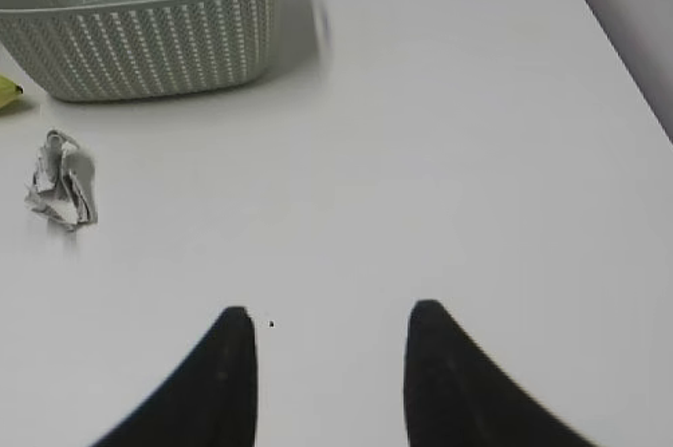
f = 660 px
Q1. After a left-right mirror of this image, would the paper near (59, 193) sit in the left or right half?
A1. right

Q2. Where, left or right, would the basket near (110, 10) be in a left-right mirrored copy of the picture?
A2. right

